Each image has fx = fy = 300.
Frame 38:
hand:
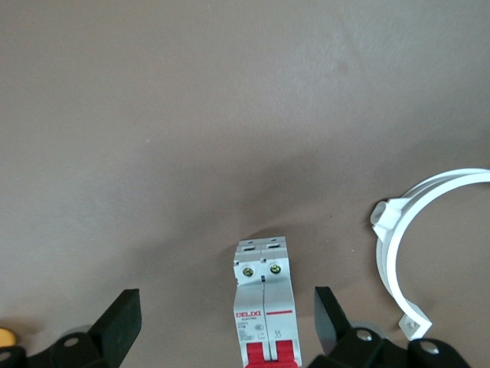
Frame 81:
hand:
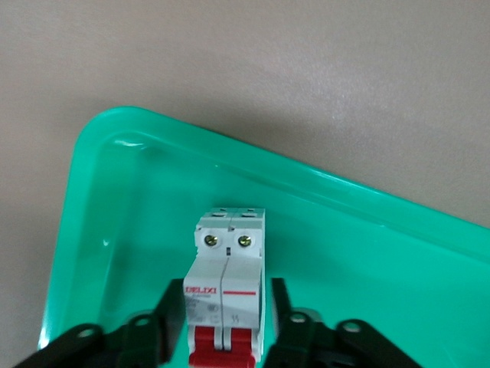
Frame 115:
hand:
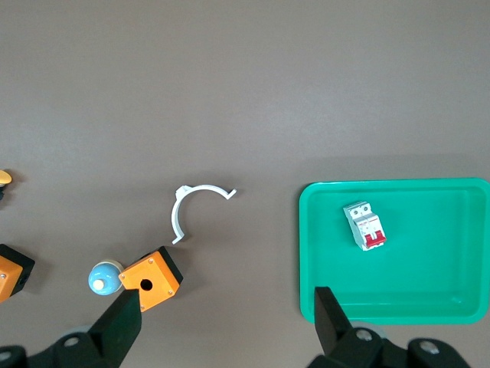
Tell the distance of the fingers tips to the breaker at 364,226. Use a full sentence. Measured at the fingertips, my distance to the breaker at 364,226 is 37.5 centimeters.
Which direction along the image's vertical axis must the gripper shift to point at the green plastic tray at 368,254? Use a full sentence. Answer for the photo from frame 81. In my own camera frame, to point at the green plastic tray at 368,254 I have to go up.
